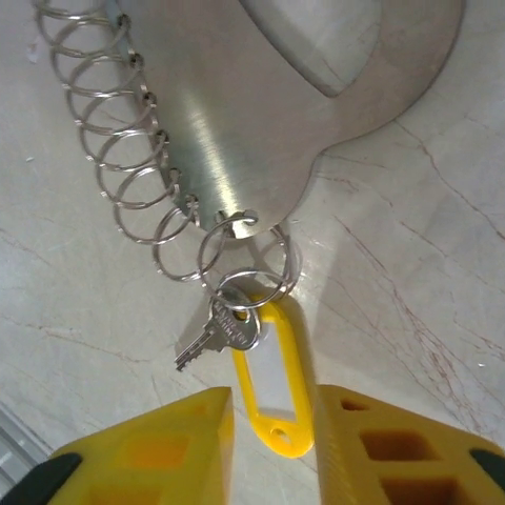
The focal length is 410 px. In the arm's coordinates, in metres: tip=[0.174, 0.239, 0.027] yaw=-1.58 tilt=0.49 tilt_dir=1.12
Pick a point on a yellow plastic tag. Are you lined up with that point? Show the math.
Yellow plastic tag: at (270, 389)
Spot straight below the gripper: (301, 372)
Gap right in the image ≈ -0.011 m
Gap up in the image ≈ -0.010 m
Image right, in the arm's axes = (cos(yaw), sin(yaw)) = (cos(-1.58), sin(-1.58)) = (-0.009, -1.000)
Image up, in the arm's axes = (-sin(yaw), cos(yaw)) = (1.000, -0.009)
Move = gap right × image right + gap up × image up = -0.011 × (-0.009, -1.000) + (-0.010) × (1.000, -0.009) = (-0.010, 0.011) m
Goal = tip + move = (0.174, 0.239) + (-0.010, 0.011) = (0.164, 0.250) m
Length of the move = √((-0.010)² + 0.011²) = 0.015 m
Lined up (within 0.02 m)? 0.015 < 0.02, so yes
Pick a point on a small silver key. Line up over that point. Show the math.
Small silver key: at (231, 326)
Spot straight below the gripper: (301, 372)
Gap right in the image ≈ -0.022 m
Gap up in the image ≈ 0.009 m
Image right, in the arm's axes = (cos(yaw), sin(yaw)) = (cos(-1.58), sin(-1.58)) = (-0.009, -1.000)
Image up, in the arm's axes = (-sin(yaw), cos(yaw)) = (1.000, -0.009)
Move = gap right × image right + gap up × image up = -0.022 × (-0.009, -1.000) + 0.009 × (1.000, -0.009) = (0.009, 0.022) m
Goal = tip + move = (0.174, 0.239) + (0.009, 0.022) = (0.183, 0.261) m
Length of the move = √(0.009² + 0.022²) = 0.024 m
Lined up already (within 0.02 m)? 0.024 ≥ 0.02, so no
